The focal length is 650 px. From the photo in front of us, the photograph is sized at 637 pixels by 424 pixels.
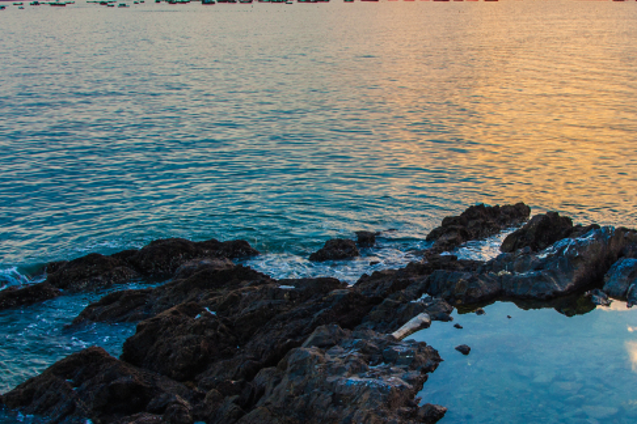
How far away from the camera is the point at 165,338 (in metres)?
14.1

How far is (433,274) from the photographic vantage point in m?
15.3

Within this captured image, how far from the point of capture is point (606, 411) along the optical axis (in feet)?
32.1

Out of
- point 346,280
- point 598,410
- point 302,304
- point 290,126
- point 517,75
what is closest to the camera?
point 598,410

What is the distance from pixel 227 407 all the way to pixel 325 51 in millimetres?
72208

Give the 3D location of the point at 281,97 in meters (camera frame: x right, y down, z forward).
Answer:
(-2.43, -8.16, 48.76)

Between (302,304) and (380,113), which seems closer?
(302,304)

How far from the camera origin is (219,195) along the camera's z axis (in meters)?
26.7

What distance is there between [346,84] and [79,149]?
24.9m

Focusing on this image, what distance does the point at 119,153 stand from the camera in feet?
112

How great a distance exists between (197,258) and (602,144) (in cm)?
2135

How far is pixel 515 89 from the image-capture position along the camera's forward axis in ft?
158

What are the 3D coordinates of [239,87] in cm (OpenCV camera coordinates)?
(-596, -978, 5413)

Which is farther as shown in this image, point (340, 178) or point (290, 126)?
point (290, 126)

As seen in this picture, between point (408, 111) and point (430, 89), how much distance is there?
9.41 meters

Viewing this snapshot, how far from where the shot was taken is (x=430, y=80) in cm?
5452

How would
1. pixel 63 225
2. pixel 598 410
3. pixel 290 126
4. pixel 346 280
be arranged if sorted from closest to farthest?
pixel 598 410 → pixel 346 280 → pixel 63 225 → pixel 290 126

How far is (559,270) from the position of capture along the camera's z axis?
1471 cm

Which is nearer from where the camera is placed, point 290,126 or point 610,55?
point 290,126

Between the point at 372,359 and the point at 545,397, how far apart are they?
10.5 ft

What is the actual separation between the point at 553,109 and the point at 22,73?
159ft

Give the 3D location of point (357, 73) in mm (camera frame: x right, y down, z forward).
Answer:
(3746, -12338, 59986)

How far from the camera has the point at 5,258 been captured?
68.8 feet
